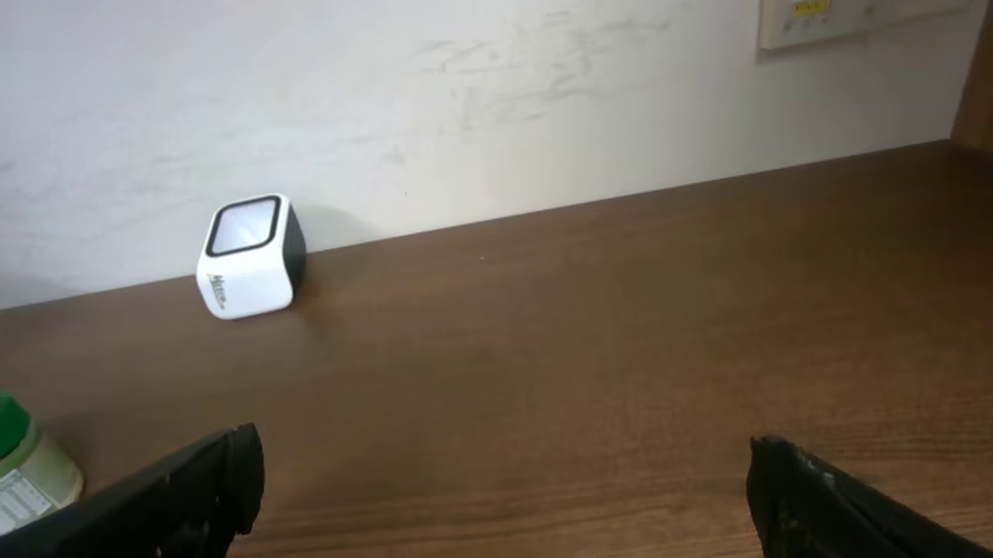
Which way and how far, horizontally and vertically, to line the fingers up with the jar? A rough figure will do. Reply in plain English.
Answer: Approximately 28 cm to the left and 17 cm down.
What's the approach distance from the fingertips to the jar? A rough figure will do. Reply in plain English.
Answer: That'd be 16 cm.
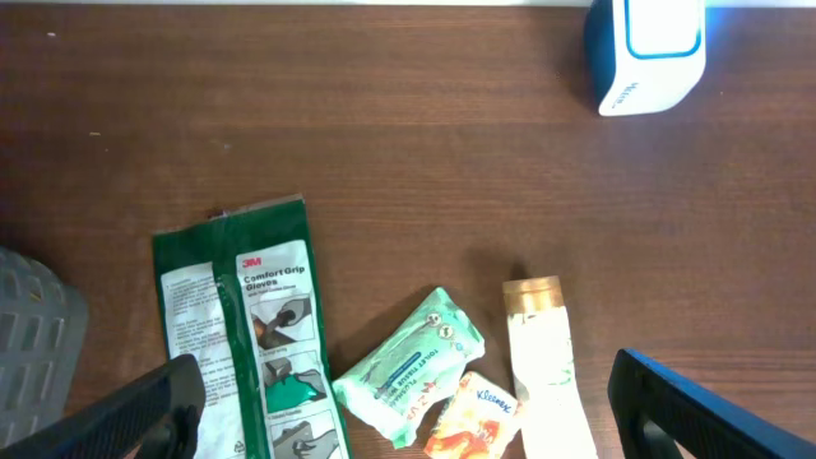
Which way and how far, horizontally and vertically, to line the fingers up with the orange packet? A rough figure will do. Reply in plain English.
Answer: Approximately 5 cm to the right and 21 cm down.
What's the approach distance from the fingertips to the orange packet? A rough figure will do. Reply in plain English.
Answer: That'd be 15 cm.
